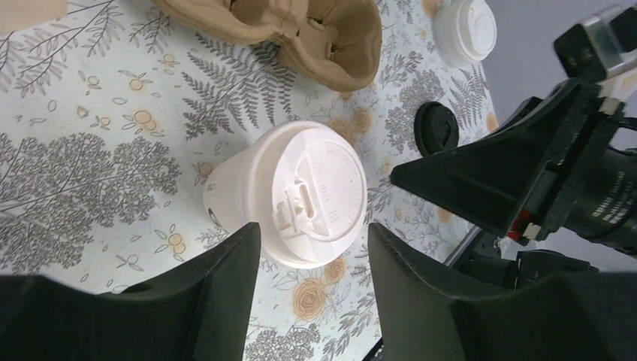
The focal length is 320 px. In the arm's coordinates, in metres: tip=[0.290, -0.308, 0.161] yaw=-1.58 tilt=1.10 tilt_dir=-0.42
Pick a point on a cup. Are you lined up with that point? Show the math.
Cup: pixel (288, 186)
Going straight down, the gripper lands at: (285, 222)
Error right in the picture ~ 0.001 m
Error up in the picture ~ 0.019 m
Picture right, in the arm's axes = (cos(yaw), sin(yaw)) = (cos(-1.58), sin(-1.58)) = (-0.009, -1.000)
Picture up, in the arm's axes = (-sin(yaw), cos(yaw)) = (1.000, -0.009)
Move = error right * picture right + error up * picture up = 0.001 * (-0.009, -1.000) + 0.019 * (1.000, -0.009) = (0.019, -0.001) m
Goal = tip + move = (0.290, -0.308) + (0.019, -0.001) = (0.309, -0.309) m
Length of the move = sqrt(0.019**2 + (-0.001)**2) = 0.019 m
Lined up (within 0.02 m)? 0.019 < 0.02, so yes
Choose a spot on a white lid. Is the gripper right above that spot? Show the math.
White lid: pixel (319, 189)
Going straight down, the gripper lands at: (285, 222)
Error right in the picture ~ 0.025 m
Error up in the picture ~ 0.018 m
Picture right, in the arm's axes = (cos(yaw), sin(yaw)) = (cos(-1.58), sin(-1.58)) = (-0.009, -1.000)
Picture up, in the arm's axes = (-sin(yaw), cos(yaw)) = (1.000, -0.009)
Move = error right * picture right + error up * picture up = 0.025 * (-0.009, -1.000) + 0.018 * (1.000, -0.009) = (0.018, -0.025) m
Goal = tip + move = (0.290, -0.308) + (0.018, -0.025) = (0.308, -0.333) m
Length of the move = sqrt(0.018**2 + (-0.025)**2) = 0.031 m
Lined up (within 0.02 m)? 0.031 >= 0.02, so no
